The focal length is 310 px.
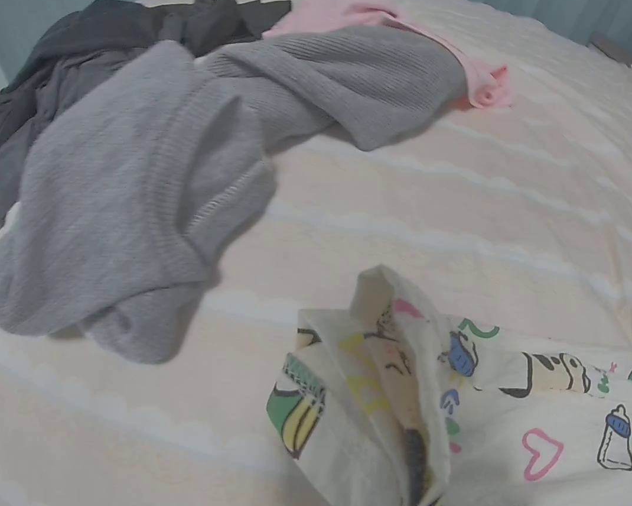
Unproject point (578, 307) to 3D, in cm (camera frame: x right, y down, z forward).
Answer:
(17.9, 3.1, 15.9)

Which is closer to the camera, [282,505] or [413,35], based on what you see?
[282,505]

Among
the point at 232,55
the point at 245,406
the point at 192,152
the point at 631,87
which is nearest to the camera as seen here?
the point at 245,406

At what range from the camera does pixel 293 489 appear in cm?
11.9

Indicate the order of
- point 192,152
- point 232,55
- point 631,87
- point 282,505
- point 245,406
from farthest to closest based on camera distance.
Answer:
point 631,87
point 232,55
point 192,152
point 245,406
point 282,505

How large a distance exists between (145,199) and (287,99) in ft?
0.444

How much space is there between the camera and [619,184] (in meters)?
0.245

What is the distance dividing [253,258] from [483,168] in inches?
8.09

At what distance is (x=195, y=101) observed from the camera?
0.538 ft

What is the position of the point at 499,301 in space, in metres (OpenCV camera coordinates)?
(0.114, 0.028, 0.168)

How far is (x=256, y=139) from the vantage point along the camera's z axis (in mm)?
198

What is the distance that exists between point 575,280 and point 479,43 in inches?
20.25

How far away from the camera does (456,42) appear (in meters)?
0.435

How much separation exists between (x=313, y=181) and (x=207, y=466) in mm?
198

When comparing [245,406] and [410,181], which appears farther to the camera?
[410,181]

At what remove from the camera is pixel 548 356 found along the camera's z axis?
0.120 m

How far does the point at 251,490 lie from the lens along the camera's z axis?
12.0 centimetres

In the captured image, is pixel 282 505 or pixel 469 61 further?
pixel 469 61

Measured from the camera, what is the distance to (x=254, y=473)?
0.410 ft

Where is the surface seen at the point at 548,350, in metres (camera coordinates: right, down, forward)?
(0.125, 0.050, 0.129)

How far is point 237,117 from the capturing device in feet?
0.608

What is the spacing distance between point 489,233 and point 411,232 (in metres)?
0.060

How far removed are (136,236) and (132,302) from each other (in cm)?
3.2
